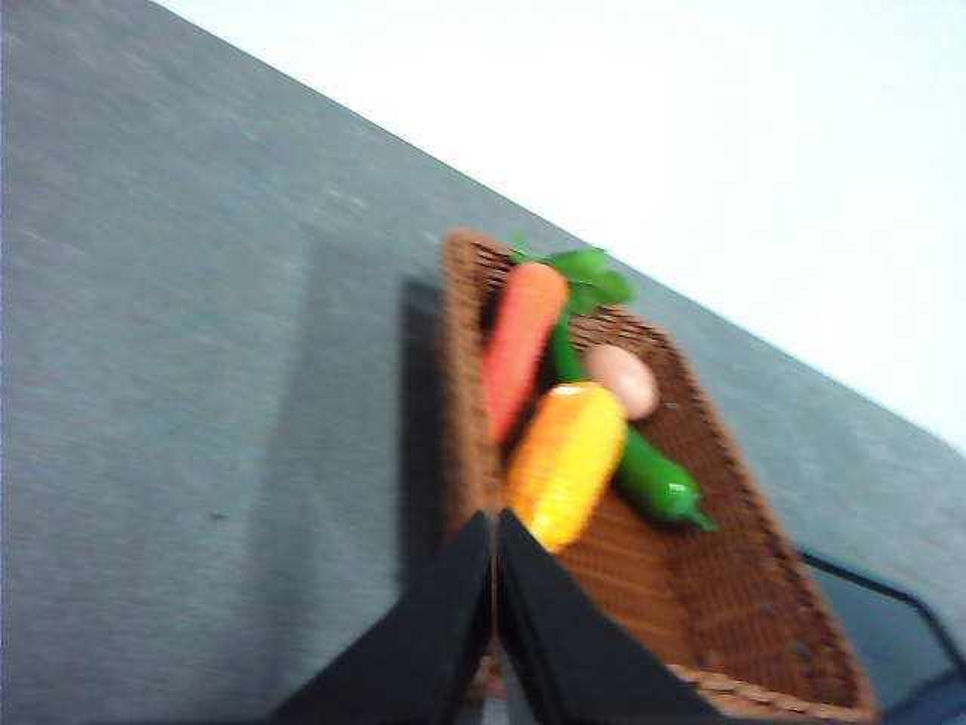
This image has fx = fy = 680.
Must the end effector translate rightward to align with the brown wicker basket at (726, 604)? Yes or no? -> yes
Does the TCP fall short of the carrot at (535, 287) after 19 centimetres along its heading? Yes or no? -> yes
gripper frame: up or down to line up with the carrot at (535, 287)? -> down
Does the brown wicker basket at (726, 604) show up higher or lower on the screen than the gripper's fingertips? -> lower
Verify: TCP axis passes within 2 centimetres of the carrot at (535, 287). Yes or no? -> no
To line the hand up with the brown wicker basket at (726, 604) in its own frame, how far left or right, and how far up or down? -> 11.5 centimetres right, 16.3 centimetres down
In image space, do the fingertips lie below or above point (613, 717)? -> above
